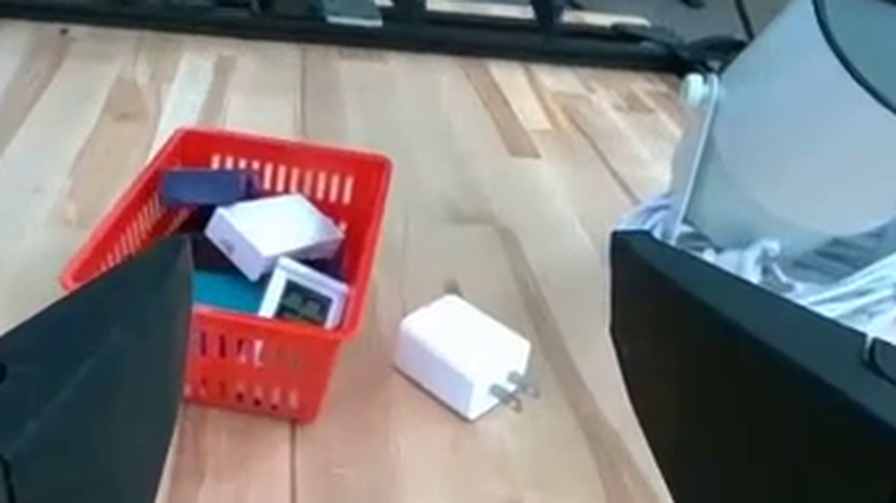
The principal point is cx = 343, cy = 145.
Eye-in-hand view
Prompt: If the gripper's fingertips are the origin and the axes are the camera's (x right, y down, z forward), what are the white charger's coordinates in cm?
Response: (4.0, 7.3, 24.2)

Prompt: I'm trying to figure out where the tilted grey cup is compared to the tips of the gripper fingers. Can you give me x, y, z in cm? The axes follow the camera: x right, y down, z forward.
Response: (19.4, -3.1, 22.5)

